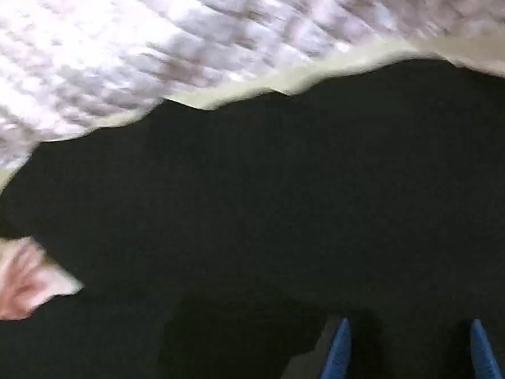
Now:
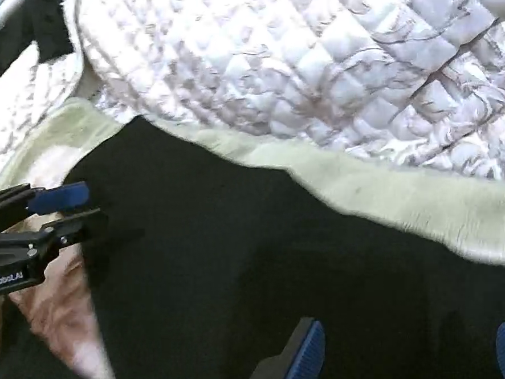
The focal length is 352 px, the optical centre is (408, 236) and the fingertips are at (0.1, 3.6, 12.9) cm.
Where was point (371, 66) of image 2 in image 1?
[206, 22]
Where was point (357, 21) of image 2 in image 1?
out of view
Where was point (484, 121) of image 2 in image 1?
[287, 32]
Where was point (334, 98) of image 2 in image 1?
[185, 56]
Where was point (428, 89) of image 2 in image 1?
[246, 25]
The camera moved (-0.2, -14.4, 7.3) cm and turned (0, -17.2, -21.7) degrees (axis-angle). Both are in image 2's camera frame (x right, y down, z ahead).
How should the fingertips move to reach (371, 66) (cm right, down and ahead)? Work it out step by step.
Match in image 1: (206, 22)
Lens distortion: too large to triangulate
Depth: about 23.3 cm
Right of the camera: about -2.7 cm
Down from the camera: about -12.3 cm
Offset = (right, down, depth) - fingertips = (-2.7, -12.3, 23.3) - (0.1, 3.6, 12.9) = (-2.8, -15.9, 10.4) cm
Between the fingers? no
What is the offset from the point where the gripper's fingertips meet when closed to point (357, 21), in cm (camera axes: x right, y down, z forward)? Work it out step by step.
Match in image 1: out of view, so can't triangulate
Depth: about 21.3 cm
Right of the camera: about -3.6 cm
Down from the camera: about -15.2 cm
Offset = (right, down, depth) - fingertips = (-3.6, -15.2, 21.3) - (0.1, 3.6, 12.9) = (-3.7, -18.8, 8.4) cm
Between the fingers? no
